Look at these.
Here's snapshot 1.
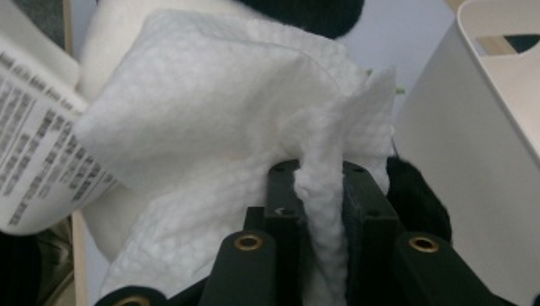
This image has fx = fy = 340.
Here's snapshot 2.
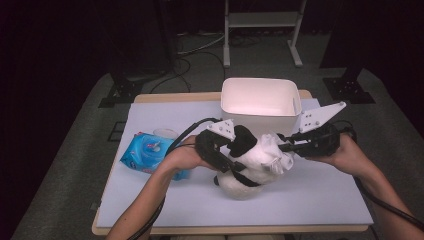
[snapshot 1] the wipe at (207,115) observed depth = 9.3 centimetres.
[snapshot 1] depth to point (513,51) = 46.6 centimetres.
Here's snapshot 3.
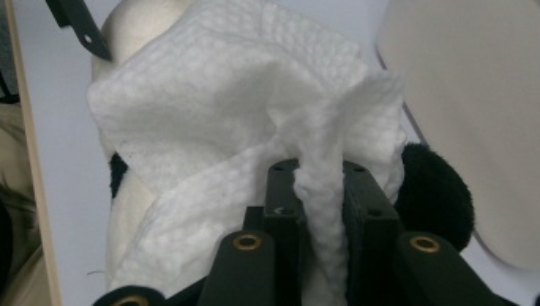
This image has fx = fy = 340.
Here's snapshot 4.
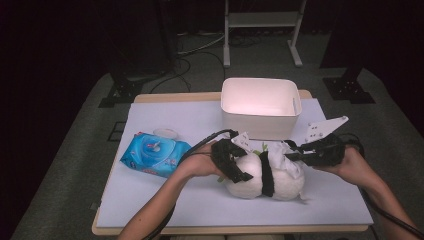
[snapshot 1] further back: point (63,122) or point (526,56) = Point (526,56).
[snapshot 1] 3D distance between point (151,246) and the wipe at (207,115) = 4.0 centimetres.
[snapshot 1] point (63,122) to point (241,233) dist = 9.0 centimetres.
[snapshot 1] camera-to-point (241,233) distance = 7.3 centimetres.
